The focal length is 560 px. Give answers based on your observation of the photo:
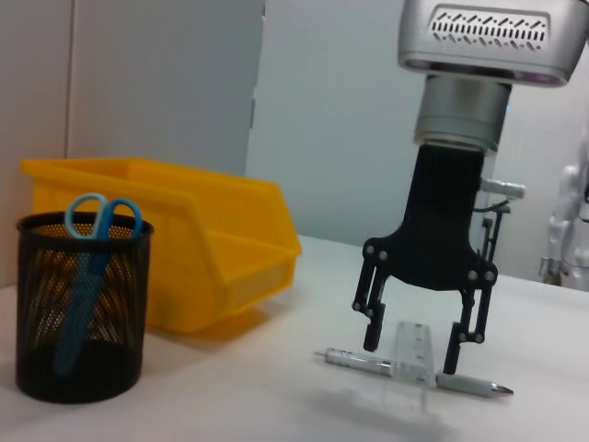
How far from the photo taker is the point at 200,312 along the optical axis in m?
0.44

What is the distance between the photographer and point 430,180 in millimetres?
339

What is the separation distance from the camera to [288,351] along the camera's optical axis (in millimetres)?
456

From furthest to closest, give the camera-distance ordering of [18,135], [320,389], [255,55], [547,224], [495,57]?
[547,224] > [255,55] > [18,135] > [320,389] > [495,57]

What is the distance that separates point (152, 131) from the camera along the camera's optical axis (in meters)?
0.69

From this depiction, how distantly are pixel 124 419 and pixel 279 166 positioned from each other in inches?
25.30

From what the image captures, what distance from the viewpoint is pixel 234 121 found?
87.9 centimetres

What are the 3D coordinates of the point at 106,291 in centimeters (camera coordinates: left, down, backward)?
(11.0, 4.2, -34.1)

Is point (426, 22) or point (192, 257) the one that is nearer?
point (426, 22)

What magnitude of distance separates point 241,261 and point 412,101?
467 millimetres

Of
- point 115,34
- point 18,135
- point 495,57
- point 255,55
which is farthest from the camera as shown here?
point 255,55

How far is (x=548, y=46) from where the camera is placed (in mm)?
275

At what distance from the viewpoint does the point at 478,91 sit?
31.1 cm

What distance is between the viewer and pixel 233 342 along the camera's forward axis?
46.2 cm

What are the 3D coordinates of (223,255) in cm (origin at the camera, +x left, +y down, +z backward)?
(6.5, 3.3, -56.3)

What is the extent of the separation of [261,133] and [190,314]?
1.770ft

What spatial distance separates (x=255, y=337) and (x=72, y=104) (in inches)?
11.72

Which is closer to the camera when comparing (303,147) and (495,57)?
(495,57)

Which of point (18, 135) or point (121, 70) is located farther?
point (121, 70)

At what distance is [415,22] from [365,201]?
0.63 metres

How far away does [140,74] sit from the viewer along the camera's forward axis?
647mm

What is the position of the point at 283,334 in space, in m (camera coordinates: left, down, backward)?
(0.004, 0.098, -0.490)

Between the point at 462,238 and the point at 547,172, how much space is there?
2.31 m
